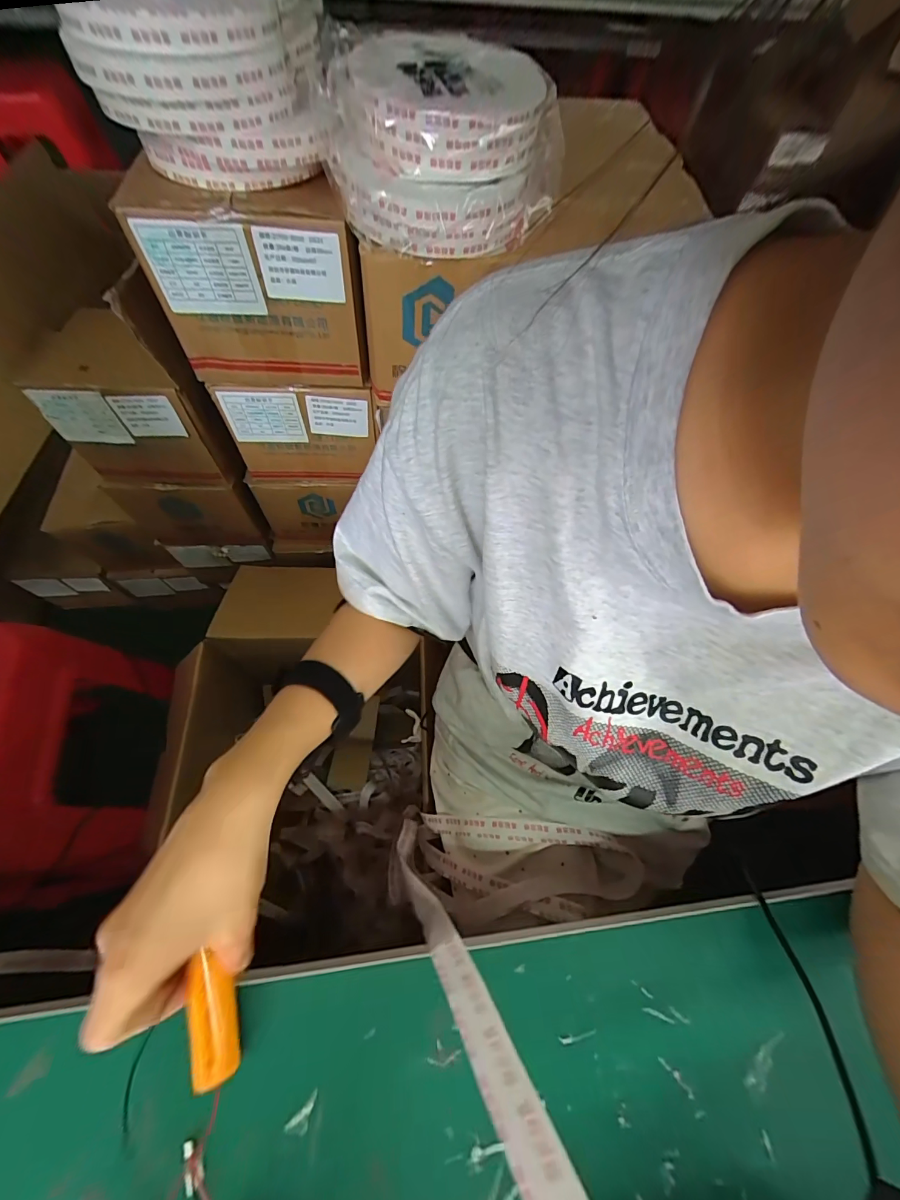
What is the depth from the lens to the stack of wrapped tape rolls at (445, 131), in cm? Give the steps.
Opposite edges: (326, 148), (564, 148)
True size across the line of sight ≈ 21.3 cm
Size in the image = 564 − 326 = 238 px
Focal length ≈ 420 px
Depth = focal length × true size / size in the image = 420 × 21.3 / 238 = 37.6 cm
